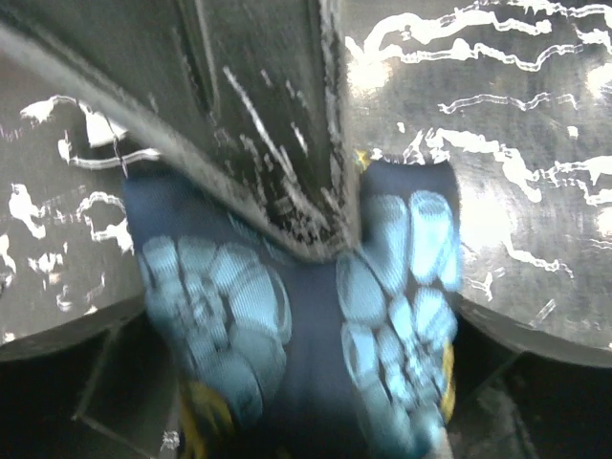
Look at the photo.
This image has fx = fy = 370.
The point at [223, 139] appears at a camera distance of 6.3 centimeters.
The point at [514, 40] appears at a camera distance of 16.0 centimeters.
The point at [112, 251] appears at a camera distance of 15.5 centimeters.
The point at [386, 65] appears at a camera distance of 15.9 centimeters.
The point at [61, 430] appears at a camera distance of 7.1 centimeters.
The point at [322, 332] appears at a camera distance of 6.8 centimeters.
